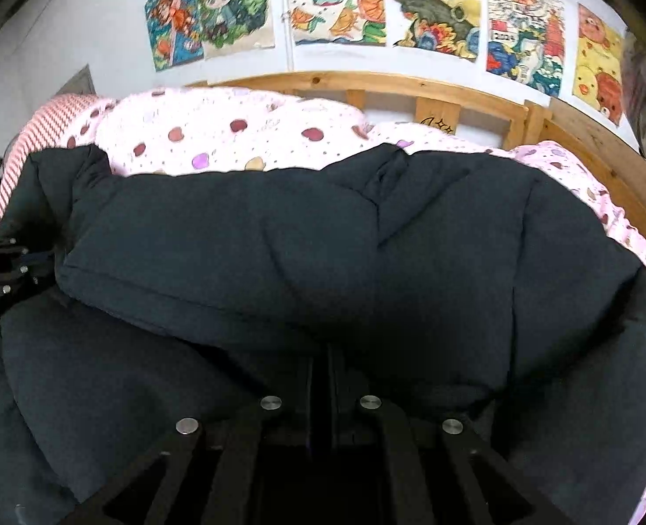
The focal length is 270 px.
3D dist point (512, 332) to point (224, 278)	0.139 m.
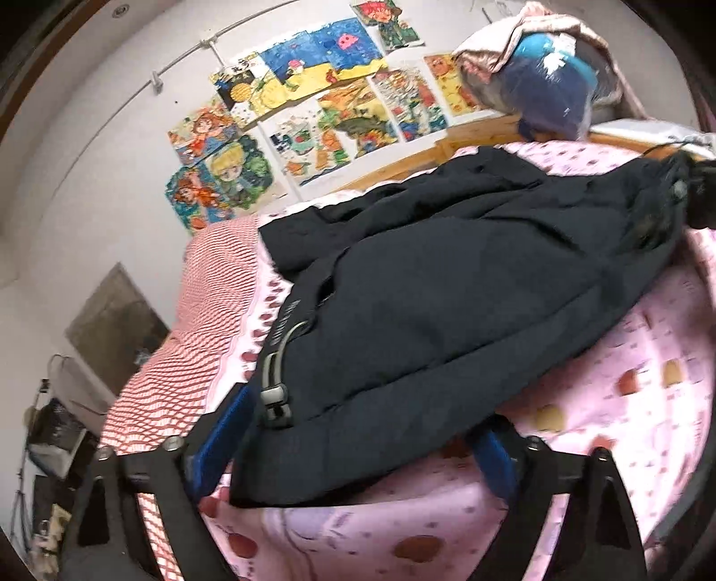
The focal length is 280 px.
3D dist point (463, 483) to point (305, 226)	0.465 m.
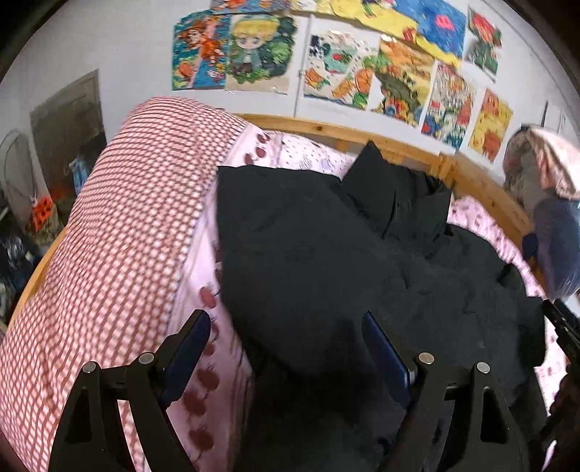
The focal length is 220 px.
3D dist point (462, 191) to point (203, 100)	1.114 m.
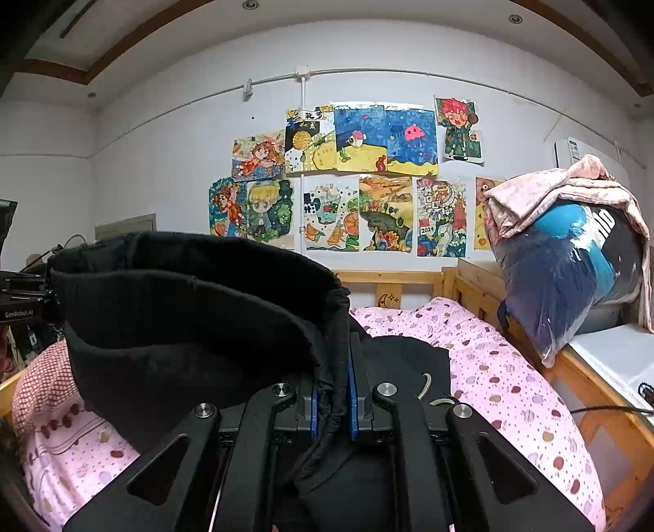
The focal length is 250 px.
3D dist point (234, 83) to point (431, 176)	1.185 m.
